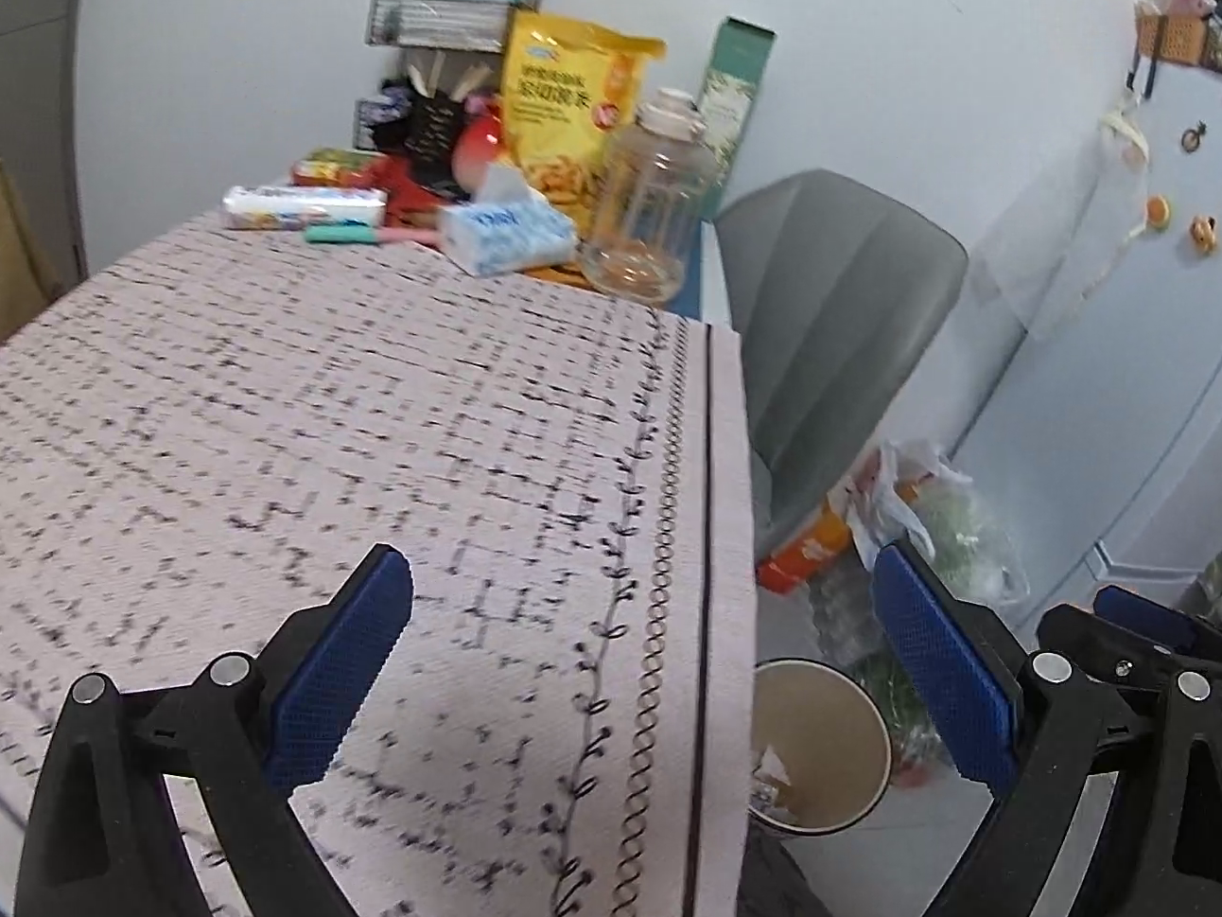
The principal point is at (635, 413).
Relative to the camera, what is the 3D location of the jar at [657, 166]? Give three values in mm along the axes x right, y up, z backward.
(19, 223, -561)
